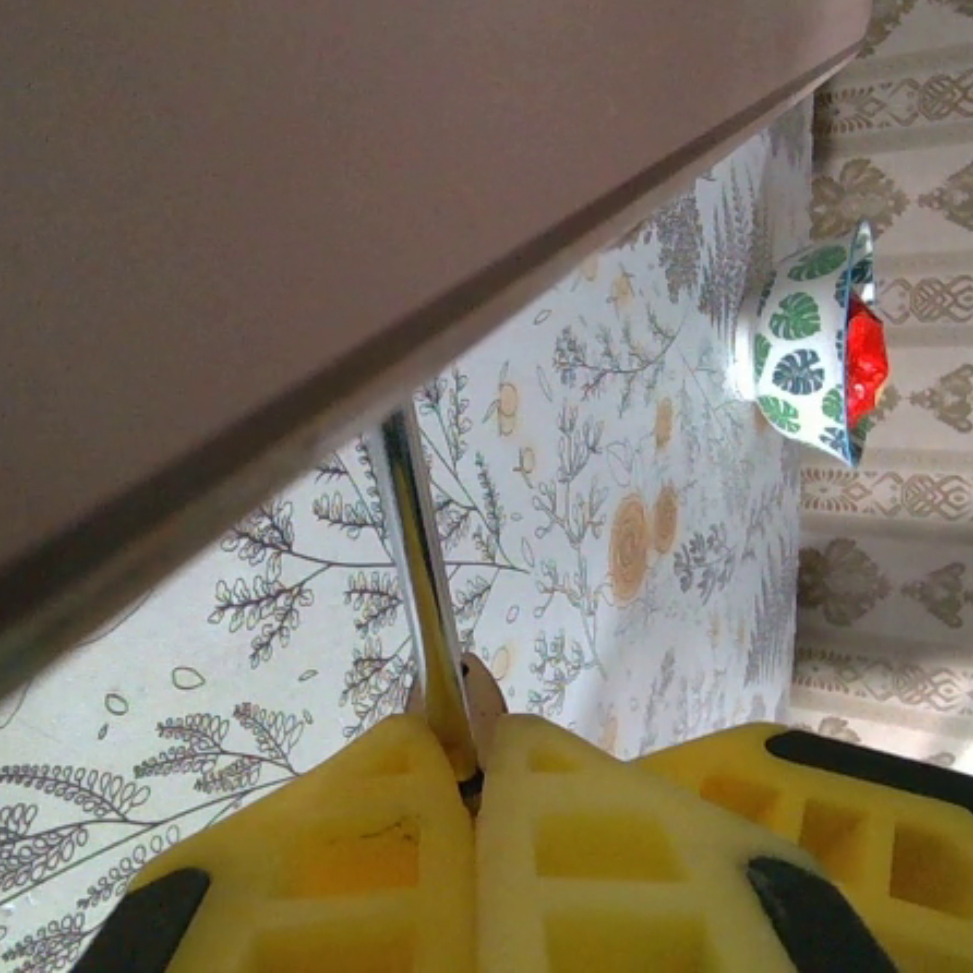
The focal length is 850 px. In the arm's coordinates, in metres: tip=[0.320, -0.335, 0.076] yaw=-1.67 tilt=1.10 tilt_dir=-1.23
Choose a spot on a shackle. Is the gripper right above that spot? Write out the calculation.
Shackle: at (424, 559)
Going straight down, the gripper lands at: (120, 679)
Offset right in the image: about -0.011 m (measured parallel to the ground, though from here the point appears right of the landing spot)
Offset up in the image: about 0.024 m
Image right, in the arm's axes = (cos(yaw), sin(yaw)) = (cos(-1.67), sin(-1.67)) = (-0.099, -0.995)
Image up, in the arm's axes = (-sin(yaw), cos(yaw)) = (0.995, -0.099)
Move = offset right * image right + offset up * image up = -0.011 * (-0.099, -0.995) + 0.024 * (0.995, -0.099) = (0.025, 0.009) m
Goal = tip + move = (0.320, -0.335) + (0.025, 0.009) = (0.345, -0.326) m
Length of the move = sqrt(0.025^2 + 0.009^2) = 0.027 m
Lined up (within 0.02 m)? 0.027 >= 0.02, so no
